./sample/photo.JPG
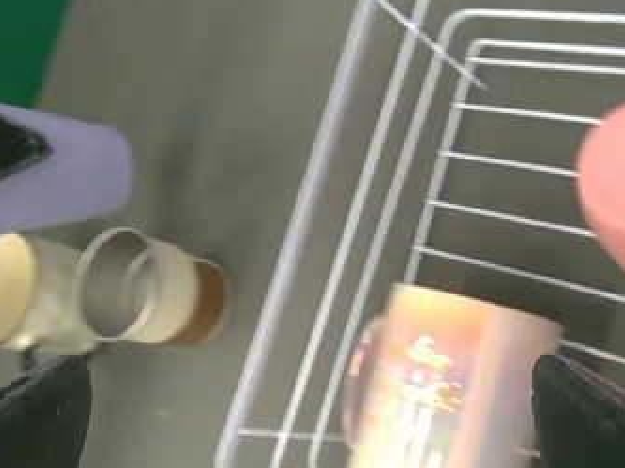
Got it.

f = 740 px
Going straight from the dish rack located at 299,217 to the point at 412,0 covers 21.6 centimetres.
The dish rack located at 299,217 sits 38.3 centimetres from the camera.
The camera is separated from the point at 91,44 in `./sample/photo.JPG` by 71.0 centimetres.
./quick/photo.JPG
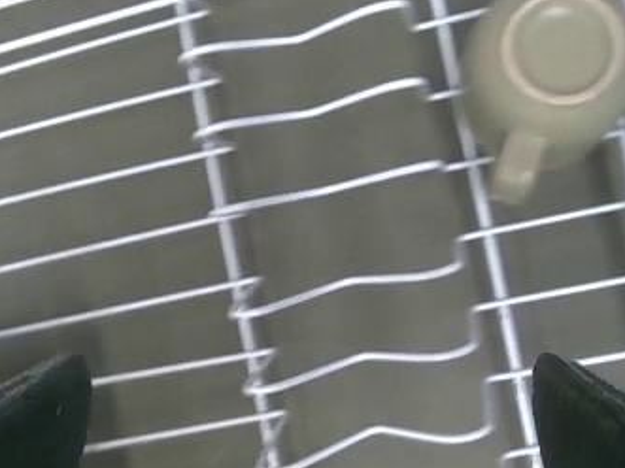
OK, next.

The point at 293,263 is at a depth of 34.1 centimetres.
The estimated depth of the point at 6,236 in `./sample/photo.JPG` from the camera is 56.6 centimetres.
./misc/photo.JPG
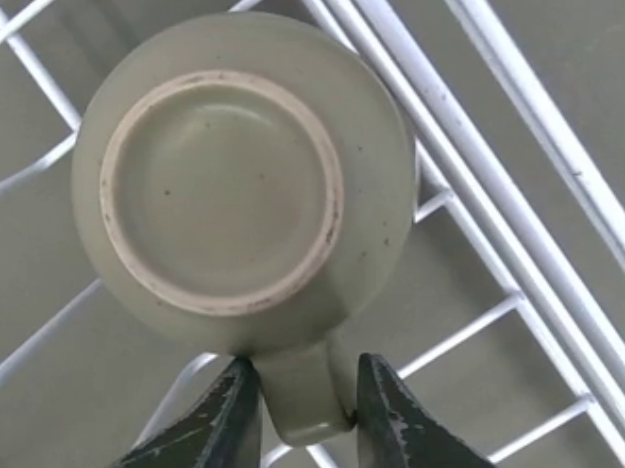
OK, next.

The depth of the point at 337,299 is 12.3 centimetres.
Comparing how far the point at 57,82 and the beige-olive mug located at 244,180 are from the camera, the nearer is the beige-olive mug located at 244,180.
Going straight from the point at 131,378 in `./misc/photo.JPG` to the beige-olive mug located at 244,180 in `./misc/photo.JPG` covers 11.4 centimetres.
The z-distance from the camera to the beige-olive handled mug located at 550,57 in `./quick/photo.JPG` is 25.3 centimetres.
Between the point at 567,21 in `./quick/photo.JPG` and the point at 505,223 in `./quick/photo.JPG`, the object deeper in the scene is the point at 505,223 in `./quick/photo.JPG`.
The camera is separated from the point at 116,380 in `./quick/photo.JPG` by 35.1 centimetres.
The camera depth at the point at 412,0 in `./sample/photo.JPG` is 51.6 centimetres.
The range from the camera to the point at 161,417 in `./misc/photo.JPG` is 21.0 centimetres.
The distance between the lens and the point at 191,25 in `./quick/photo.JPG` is 35.8 centimetres.
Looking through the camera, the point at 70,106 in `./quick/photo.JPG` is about 36.7 centimetres away.
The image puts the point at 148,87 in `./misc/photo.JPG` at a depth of 11.8 centimetres.
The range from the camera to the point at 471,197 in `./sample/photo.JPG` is 45.6 centimetres.
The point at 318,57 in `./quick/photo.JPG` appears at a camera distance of 34.7 centimetres.
